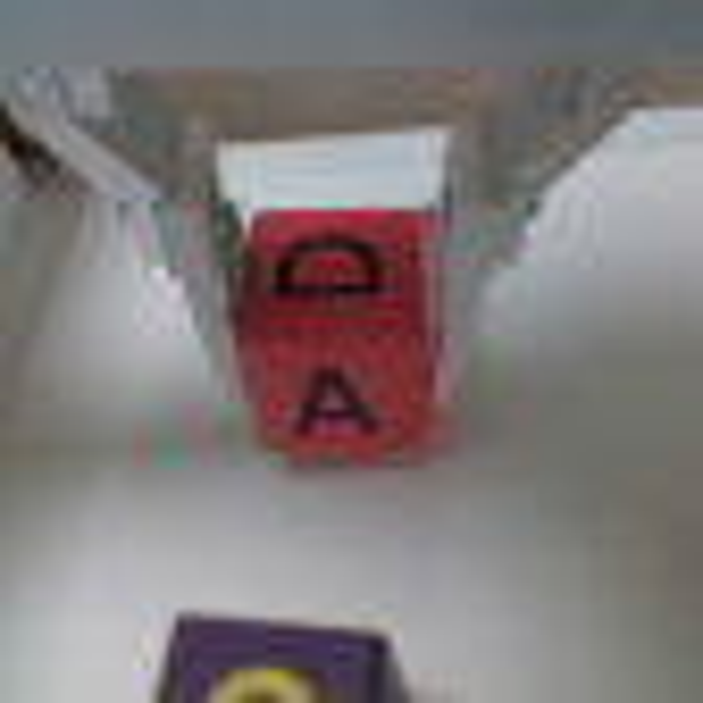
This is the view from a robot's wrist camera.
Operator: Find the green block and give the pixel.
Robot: I don't see a green block.
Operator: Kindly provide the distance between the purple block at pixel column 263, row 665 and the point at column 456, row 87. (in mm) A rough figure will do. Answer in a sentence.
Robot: A string stretched from the purple block at pixel column 263, row 665 to the point at column 456, row 87 would measure 272 millimeters.
